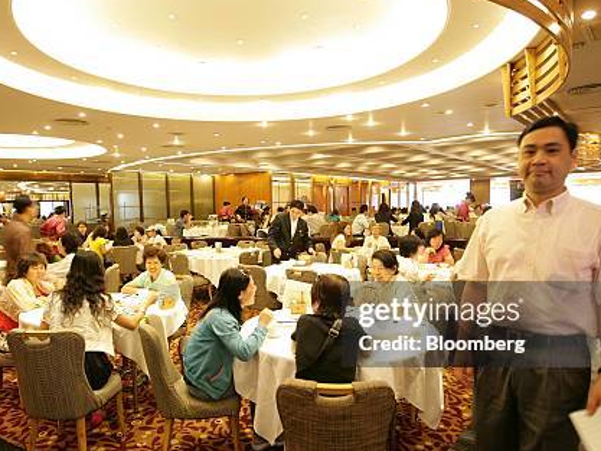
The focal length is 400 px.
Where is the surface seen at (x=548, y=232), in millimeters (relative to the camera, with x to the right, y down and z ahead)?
(920, 28, 1604)

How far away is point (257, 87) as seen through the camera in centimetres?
780

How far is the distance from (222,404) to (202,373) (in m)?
0.24

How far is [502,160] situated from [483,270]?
62.7 feet

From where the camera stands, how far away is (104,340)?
2.77 metres

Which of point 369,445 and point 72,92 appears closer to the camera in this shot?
point 369,445

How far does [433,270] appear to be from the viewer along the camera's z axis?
4.90 metres

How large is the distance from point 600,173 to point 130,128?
2788 cm

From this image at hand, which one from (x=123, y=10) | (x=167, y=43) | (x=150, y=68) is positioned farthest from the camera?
(x=150, y=68)

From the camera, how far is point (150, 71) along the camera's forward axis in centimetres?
680

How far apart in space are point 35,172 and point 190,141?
10.3 meters

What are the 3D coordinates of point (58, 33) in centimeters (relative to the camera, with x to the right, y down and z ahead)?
(-331, -261, 518)

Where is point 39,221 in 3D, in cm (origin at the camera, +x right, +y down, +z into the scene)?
(-1036, -17, 1498)

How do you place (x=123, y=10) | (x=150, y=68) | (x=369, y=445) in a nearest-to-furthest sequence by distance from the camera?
(x=369, y=445) < (x=123, y=10) < (x=150, y=68)

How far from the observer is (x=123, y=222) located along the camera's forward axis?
64.0 ft

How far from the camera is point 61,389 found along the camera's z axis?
2379 mm

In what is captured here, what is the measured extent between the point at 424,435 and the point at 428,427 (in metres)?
0.21

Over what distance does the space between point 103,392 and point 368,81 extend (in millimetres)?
6283

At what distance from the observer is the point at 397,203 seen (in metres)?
36.4

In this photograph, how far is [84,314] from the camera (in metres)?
2.75

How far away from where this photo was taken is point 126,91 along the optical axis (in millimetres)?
7098

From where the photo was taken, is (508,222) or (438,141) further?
(438,141)

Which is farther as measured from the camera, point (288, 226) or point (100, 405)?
point (288, 226)
